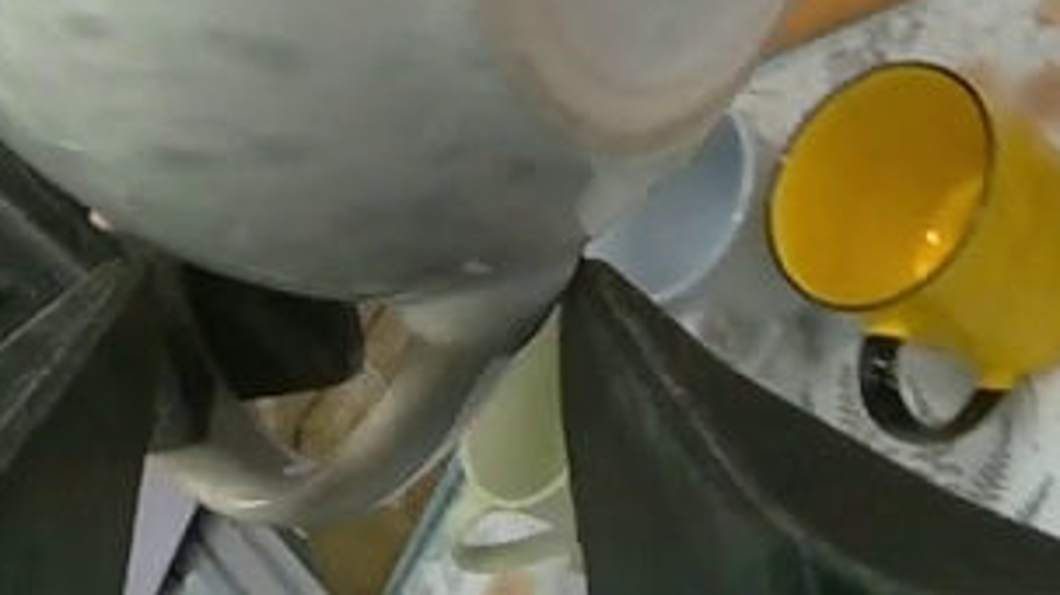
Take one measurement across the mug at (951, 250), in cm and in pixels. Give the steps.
Actual span ≈ 11.3 cm
Opposite edges: (836, 90), (1036, 368)
Apparent span = √((1036 - 836)² + (368 - 90)²) = 342 px
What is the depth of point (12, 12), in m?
0.103
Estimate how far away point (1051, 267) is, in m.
0.435
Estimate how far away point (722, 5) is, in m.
0.115
